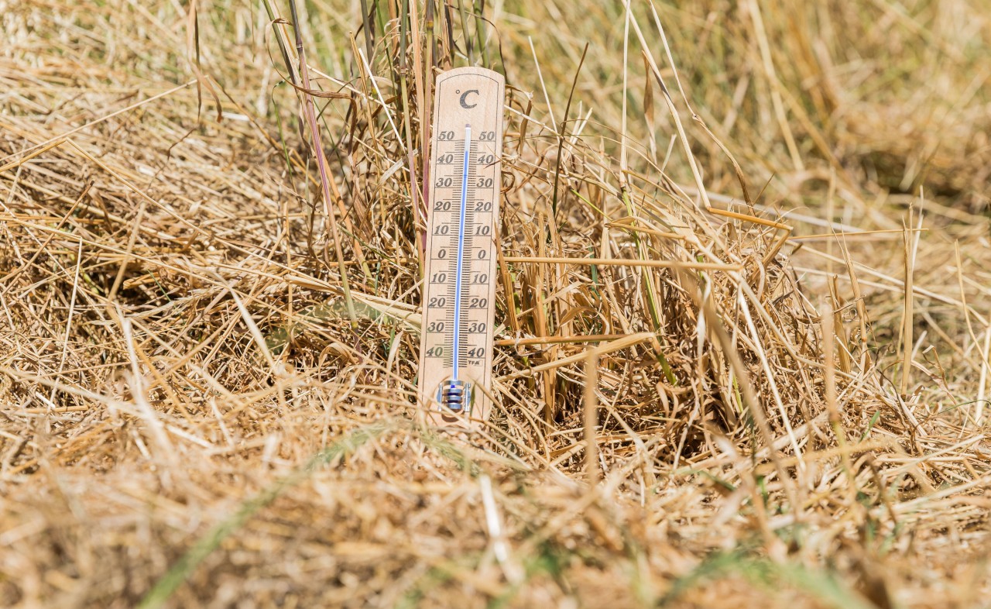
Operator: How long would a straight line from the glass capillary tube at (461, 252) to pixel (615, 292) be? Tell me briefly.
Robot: roughly 10.4 centimeters
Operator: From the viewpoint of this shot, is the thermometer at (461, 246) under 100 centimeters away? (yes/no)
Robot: yes
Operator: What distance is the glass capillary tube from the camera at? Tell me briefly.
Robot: 60.5 centimeters.
